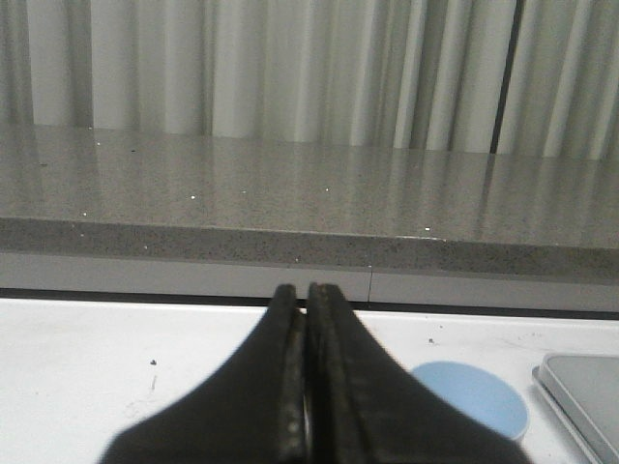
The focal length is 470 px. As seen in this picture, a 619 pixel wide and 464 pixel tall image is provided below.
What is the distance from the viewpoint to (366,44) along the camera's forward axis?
1075 millimetres

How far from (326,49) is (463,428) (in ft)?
3.676

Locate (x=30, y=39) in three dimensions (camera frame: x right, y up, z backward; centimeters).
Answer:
(-60.7, 37.2, -103.7)

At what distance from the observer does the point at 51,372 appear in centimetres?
41.8

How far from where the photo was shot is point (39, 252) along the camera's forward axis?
0.526m

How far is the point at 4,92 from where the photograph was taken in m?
1.086

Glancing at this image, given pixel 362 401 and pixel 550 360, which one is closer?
pixel 362 401

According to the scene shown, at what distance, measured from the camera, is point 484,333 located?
0.534 m

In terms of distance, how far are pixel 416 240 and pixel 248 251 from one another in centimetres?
19.0

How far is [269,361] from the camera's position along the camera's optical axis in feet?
0.272

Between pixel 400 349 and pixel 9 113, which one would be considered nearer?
pixel 400 349

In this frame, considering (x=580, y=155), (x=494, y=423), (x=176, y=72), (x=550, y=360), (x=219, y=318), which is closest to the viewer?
(x=494, y=423)

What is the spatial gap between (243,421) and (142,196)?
0.592 metres

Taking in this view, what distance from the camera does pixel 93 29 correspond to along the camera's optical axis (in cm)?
103.6

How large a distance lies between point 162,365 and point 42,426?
4.15 inches

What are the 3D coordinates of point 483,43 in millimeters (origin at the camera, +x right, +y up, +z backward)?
(399, 387, -1104)

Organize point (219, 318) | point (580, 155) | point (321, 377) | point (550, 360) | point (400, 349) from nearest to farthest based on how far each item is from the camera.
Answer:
1. point (321, 377)
2. point (550, 360)
3. point (400, 349)
4. point (219, 318)
5. point (580, 155)

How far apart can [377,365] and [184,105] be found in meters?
1.103

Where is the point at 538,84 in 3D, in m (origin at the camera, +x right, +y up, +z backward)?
(0.548, 0.303, -1.149)

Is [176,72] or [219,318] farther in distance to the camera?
[176,72]

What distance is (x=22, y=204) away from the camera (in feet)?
1.815

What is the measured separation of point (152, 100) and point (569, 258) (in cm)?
92.7

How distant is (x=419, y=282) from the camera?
55.5 centimetres
